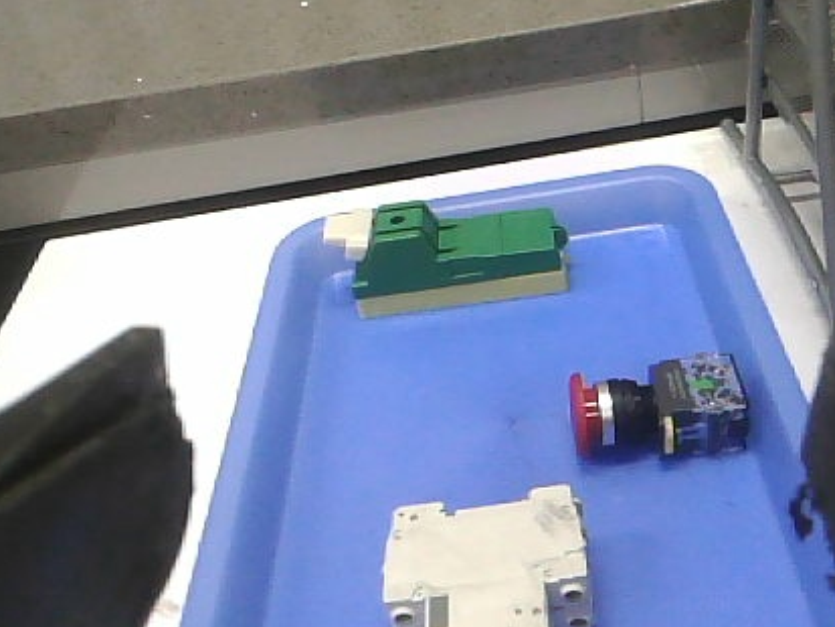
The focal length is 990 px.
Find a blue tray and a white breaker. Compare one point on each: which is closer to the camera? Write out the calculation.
Blue tray: at (322, 425), depth ~ 49.4 cm
White breaker: at (482, 565), depth ~ 37.0 cm
Comparison: 37.0 < 49.4
Answer: white breaker
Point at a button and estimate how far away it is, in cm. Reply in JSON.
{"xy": [654, 407], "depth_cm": 44.0}
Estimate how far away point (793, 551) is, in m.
0.391
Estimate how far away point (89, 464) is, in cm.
8.5
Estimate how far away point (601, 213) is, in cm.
58.6
